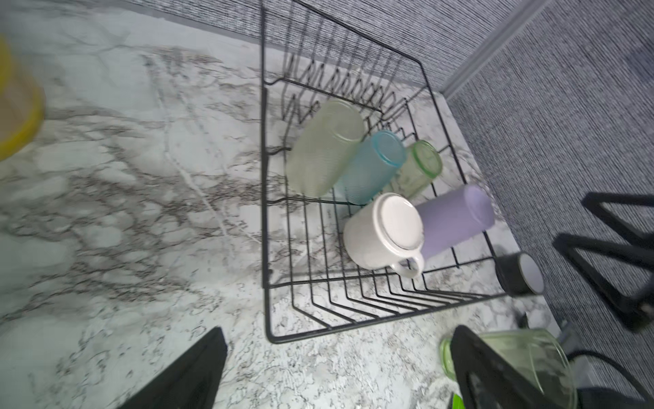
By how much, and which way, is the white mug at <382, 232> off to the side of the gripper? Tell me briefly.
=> It's 5.8 cm to the right.
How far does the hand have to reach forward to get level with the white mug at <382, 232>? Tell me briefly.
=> Around 17.0 cm forward.
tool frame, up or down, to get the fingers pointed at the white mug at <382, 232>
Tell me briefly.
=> It's down.
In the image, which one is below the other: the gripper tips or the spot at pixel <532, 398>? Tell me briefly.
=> In the image, the spot at pixel <532, 398> is below the gripper tips.
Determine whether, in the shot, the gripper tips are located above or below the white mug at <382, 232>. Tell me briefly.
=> In the shot, the gripper tips are below the white mug at <382, 232>.
